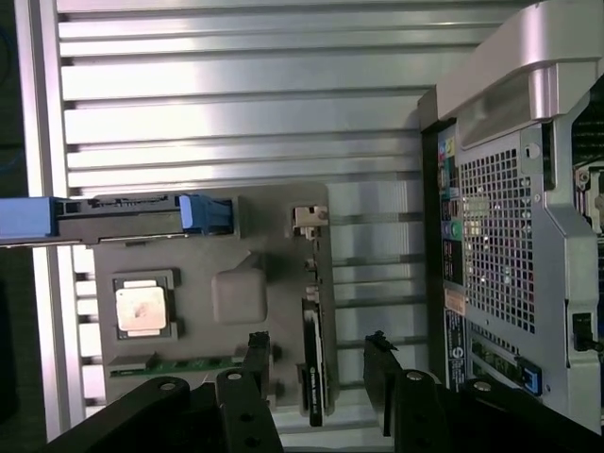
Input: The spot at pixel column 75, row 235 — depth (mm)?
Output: 190 millimeters.
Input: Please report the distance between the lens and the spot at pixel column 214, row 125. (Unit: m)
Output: 0.343 meters.
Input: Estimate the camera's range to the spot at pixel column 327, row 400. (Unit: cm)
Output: 27.5 centimeters.
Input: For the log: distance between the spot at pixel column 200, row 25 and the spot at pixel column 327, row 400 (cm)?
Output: 34.2 centimeters.
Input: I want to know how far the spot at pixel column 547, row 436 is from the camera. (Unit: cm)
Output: 7.6 centimeters.
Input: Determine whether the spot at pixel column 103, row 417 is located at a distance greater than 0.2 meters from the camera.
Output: Nope.
